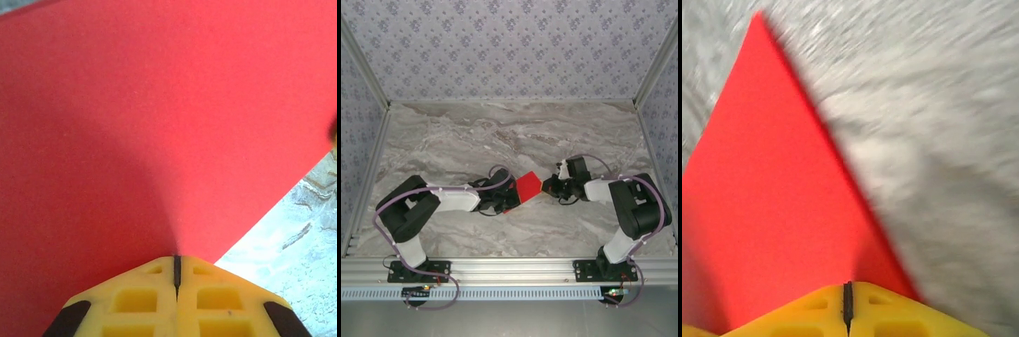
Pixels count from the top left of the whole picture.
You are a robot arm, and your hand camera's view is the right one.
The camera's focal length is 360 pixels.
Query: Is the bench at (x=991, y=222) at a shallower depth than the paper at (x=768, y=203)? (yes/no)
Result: yes
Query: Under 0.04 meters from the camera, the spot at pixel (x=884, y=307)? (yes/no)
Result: no
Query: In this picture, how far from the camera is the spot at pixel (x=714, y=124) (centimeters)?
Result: Around 13.8 centimeters.
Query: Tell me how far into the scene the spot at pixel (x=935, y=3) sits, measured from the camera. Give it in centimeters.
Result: It's 6.7 centimeters away.
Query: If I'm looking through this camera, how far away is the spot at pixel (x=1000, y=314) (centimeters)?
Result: 6.9 centimeters.
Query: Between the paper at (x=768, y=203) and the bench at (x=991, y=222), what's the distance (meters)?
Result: Around 0.075 meters.
